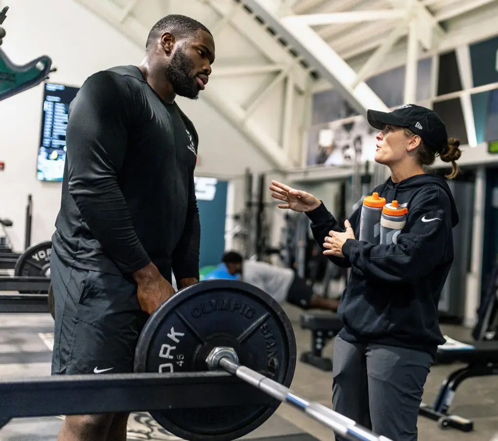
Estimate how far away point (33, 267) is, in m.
3.795
